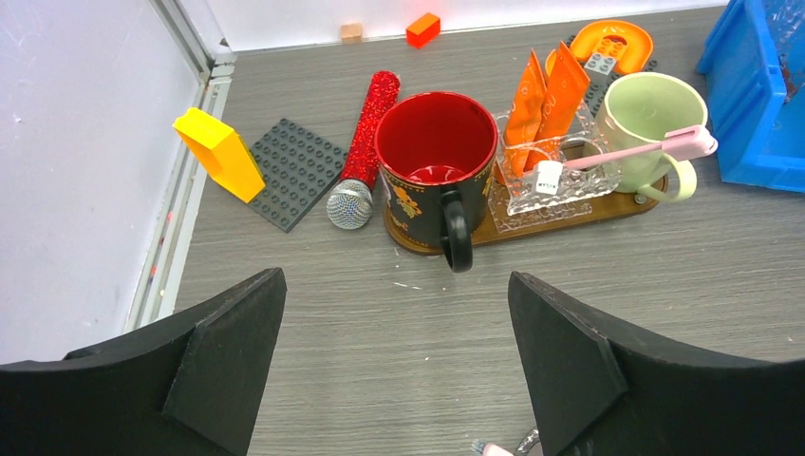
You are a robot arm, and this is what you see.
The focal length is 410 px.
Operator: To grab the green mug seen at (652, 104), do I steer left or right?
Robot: right
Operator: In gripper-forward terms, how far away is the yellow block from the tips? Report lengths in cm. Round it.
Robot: about 25 cm
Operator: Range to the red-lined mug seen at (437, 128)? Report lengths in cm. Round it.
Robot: about 40 cm
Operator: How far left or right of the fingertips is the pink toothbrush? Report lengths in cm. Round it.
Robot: right 20 cm
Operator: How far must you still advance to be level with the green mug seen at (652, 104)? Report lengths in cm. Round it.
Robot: about 27 cm
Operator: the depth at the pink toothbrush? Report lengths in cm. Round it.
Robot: about 28 cm
